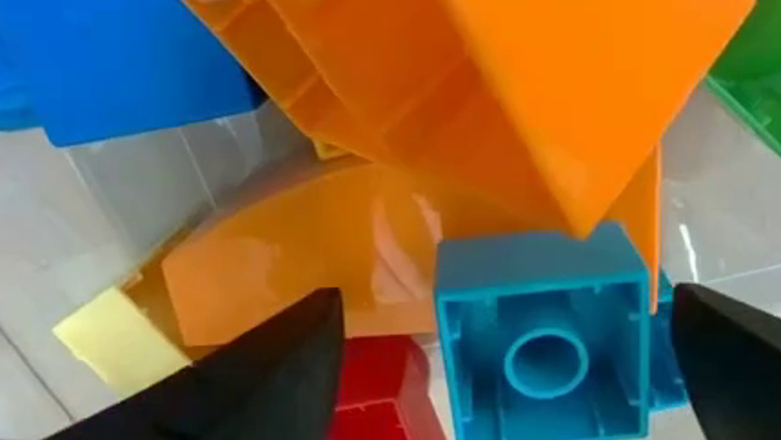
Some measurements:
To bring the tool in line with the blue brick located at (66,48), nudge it left.
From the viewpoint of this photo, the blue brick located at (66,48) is 95 mm away.
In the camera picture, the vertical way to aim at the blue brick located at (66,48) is up.
